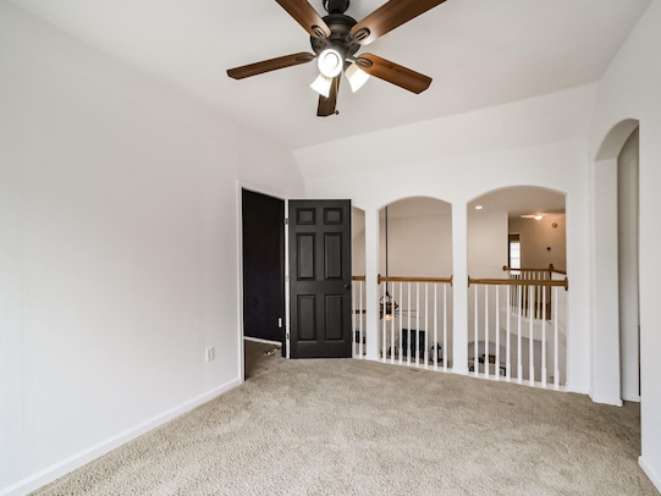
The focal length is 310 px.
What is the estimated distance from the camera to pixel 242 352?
10.5 feet

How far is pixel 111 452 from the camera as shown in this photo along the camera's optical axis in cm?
204

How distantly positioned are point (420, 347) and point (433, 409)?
482 centimetres

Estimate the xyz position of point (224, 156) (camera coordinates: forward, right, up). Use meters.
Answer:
(3.06, -1.05, 0.89)

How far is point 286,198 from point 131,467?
298 cm

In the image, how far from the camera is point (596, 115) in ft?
8.73

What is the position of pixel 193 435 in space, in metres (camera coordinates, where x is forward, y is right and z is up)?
(2.23, -1.00, -1.36)

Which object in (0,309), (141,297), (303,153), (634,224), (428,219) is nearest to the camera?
(0,309)

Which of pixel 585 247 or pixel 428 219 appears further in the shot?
pixel 428 219

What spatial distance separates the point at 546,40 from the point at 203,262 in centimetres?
306

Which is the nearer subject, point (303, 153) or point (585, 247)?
point (585, 247)

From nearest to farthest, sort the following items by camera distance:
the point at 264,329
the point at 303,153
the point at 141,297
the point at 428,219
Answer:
the point at 141,297
the point at 303,153
the point at 264,329
the point at 428,219

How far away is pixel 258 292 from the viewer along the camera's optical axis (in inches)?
195

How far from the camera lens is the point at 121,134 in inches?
86.4

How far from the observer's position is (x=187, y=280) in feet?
8.76

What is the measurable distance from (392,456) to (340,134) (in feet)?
10.2

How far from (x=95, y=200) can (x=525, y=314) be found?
6905 millimetres

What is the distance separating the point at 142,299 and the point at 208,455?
3.88 ft

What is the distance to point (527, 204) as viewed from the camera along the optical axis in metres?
6.97

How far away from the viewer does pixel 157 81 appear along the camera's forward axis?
243cm

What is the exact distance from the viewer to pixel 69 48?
193 centimetres

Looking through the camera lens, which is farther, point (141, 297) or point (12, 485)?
point (141, 297)

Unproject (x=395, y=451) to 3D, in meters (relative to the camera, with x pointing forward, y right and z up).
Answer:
(2.04, 0.43, -1.35)
